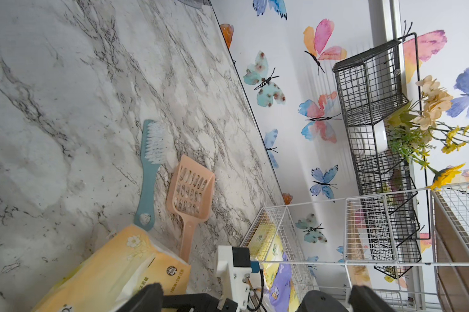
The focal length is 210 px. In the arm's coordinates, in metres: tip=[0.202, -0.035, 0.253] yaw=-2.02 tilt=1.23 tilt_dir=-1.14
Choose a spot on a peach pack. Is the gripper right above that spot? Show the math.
Peach pack: pixel (97, 287)
Going straight down, the gripper lands at: (39, 275)
Offset right in the image: about 0.022 m
Offset up in the image: about -0.008 m
Image right, in the arm's axes = (cos(yaw), sin(yaw)) = (cos(-2.02), sin(-2.02)) = (-0.434, -0.901)
Image up, in the arm's axes = (-sin(yaw), cos(yaw)) = (0.901, -0.434)
Move = offset right * image right + offset up * image up = 0.022 * (-0.434, -0.901) + (-0.008) * (0.901, -0.434) = (-0.017, -0.016) m
Goal = tip + move = (0.202, -0.035) + (-0.017, -0.016) = (0.185, -0.051) m
Length of the move = sqrt((-0.017)^2 + (-0.016)^2) = 0.023 m
Lined up (within 0.02 m)? 0.023 >= 0.02, so no
